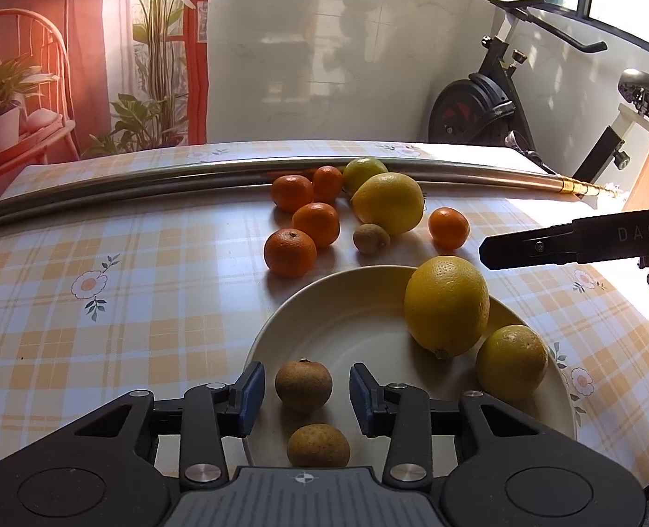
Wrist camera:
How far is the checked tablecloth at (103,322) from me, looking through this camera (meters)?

That's 0.197 m.

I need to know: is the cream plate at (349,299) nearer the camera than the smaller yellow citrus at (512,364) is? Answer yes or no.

no

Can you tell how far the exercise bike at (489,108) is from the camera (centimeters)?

Somewhere near 108.3 cm.

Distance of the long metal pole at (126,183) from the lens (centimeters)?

Looks like 29.8 cm.

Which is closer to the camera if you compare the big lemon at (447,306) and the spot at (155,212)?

The big lemon at (447,306) is the nearer one.

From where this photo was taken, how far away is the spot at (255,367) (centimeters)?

12.7 cm.

